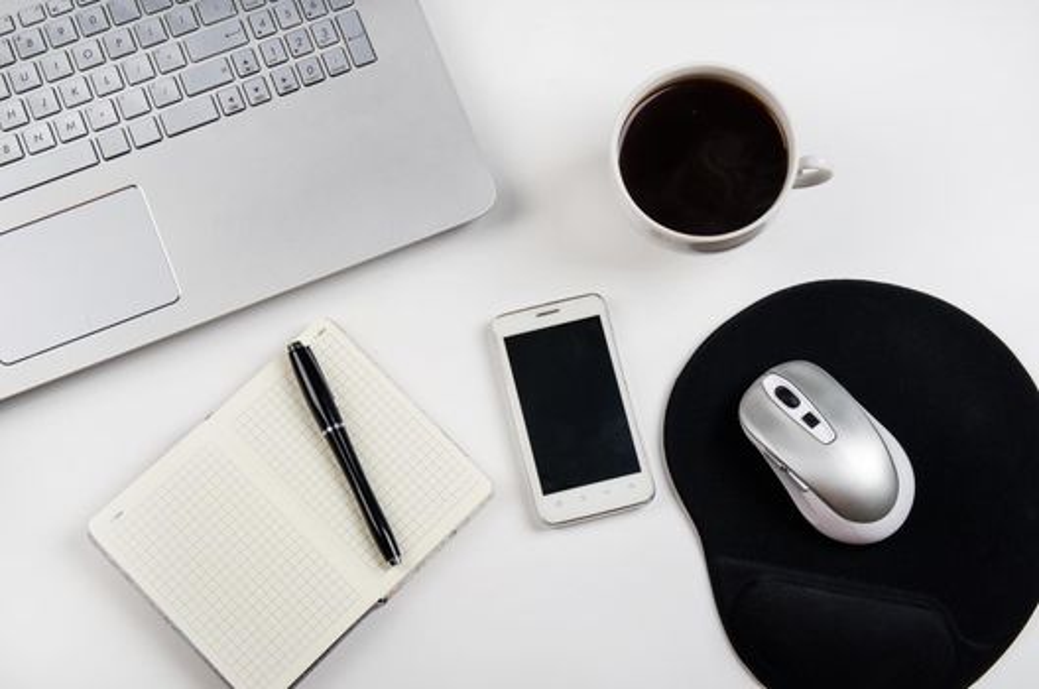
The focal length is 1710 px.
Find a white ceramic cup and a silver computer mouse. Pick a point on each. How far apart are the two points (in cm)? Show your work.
White ceramic cup: pixel (794, 160), depth ≈ 88.4 cm
Silver computer mouse: pixel (829, 453), depth ≈ 89.8 cm
Offset in the image plane ≈ 15.4 cm
Depth offset = 89.8 - 88.4 = 1.4 cm
Total distance = √(offset in the image plane² + depth offset²) = √(15.4² + 1.4²) = 15.5 cm
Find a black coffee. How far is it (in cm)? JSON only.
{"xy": [703, 156], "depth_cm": 90.4}
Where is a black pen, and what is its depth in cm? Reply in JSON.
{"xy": [341, 445], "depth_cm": 93.7}
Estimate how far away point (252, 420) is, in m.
0.95
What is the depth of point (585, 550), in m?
0.95
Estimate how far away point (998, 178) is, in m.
0.97
